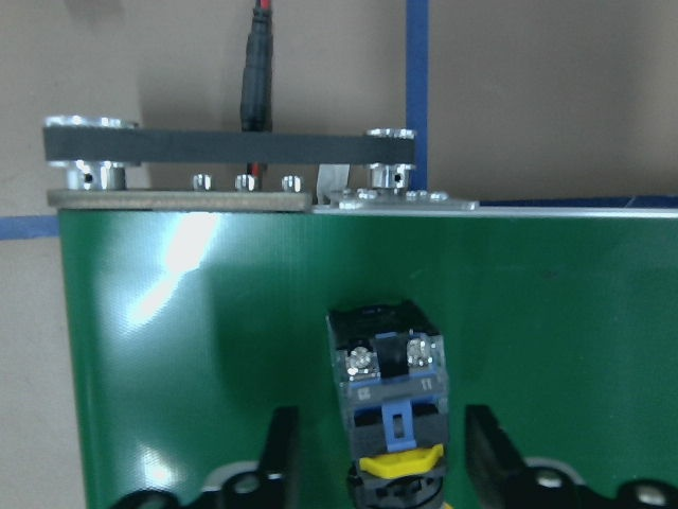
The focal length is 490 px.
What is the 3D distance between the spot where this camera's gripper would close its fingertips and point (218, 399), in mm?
55

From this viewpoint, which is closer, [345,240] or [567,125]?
[345,240]

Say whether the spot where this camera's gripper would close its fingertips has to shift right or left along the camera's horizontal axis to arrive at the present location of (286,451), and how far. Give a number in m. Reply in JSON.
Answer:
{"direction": "left", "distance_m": 0.027}

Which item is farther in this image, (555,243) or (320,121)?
(320,121)

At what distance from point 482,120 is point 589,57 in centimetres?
5.8

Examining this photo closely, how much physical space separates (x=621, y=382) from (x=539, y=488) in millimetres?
97

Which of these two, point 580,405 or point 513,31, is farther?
point 513,31

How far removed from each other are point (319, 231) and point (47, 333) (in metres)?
0.151

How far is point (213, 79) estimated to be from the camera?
0.212 m

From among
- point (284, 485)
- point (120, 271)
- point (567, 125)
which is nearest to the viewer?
point (284, 485)

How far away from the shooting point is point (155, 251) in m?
0.154

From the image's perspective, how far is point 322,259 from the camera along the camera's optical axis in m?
0.161

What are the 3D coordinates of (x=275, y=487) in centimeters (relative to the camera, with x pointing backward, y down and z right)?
(-11.4, 5.4, -1.5)

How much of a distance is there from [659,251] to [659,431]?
71 millimetres

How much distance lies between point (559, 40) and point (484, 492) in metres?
0.196

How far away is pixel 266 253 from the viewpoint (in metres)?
0.158

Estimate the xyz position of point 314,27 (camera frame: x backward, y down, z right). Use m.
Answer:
(-0.212, -0.099, -0.012)

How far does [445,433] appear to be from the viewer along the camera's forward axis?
14.1 cm

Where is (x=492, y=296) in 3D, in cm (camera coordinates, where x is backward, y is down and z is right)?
(-17.1, 1.4, 5.2)

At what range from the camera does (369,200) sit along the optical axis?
6.59 inches

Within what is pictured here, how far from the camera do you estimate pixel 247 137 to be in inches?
6.41

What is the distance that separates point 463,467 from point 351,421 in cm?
6.7

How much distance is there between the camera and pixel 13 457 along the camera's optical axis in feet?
0.769

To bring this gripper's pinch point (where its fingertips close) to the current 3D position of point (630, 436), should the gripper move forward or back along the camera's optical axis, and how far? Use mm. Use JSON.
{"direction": "forward", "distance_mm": 27}

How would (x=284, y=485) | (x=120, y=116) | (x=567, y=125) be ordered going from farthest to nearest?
(x=567, y=125) → (x=120, y=116) → (x=284, y=485)

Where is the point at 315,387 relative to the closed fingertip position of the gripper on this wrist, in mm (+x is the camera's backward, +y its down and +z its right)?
(-8, -13, -22)

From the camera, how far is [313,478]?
17.3 cm
